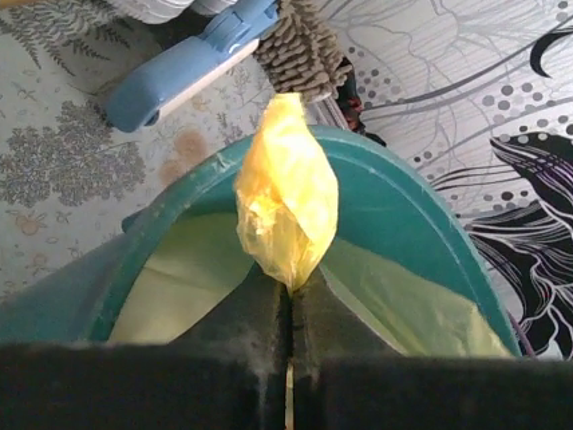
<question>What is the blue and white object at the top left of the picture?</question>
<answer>It looks like a plastic handle, perhaps of a brush or mop, with a shaggy beige-brown part beside it.</answer>
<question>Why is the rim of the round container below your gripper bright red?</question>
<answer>It isn't red; it's teal.</answer>
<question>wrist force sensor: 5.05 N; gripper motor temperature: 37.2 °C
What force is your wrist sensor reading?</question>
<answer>My wrist force sensor reads 5.05 N.</answer>
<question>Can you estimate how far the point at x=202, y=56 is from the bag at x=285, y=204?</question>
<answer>400 mm</answer>
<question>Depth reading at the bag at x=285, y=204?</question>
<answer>106 mm</answer>
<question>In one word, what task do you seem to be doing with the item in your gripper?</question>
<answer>Discarding</answer>
